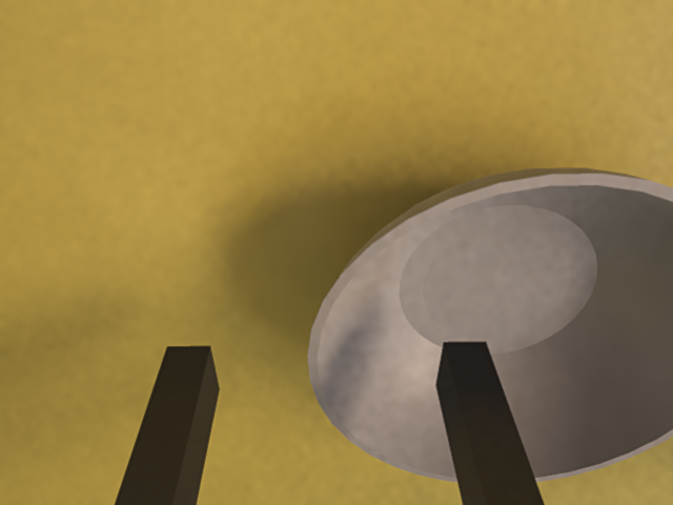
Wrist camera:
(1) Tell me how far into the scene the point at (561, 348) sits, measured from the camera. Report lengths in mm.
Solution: 197
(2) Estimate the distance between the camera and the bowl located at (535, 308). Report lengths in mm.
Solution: 191
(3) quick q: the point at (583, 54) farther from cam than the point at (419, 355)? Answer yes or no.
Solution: no
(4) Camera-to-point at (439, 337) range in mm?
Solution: 200
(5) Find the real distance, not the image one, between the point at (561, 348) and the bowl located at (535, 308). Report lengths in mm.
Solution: 21
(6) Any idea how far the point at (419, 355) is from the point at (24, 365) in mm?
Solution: 173
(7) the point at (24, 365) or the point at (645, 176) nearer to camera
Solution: point at (645, 176)
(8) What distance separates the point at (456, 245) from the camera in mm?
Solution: 175
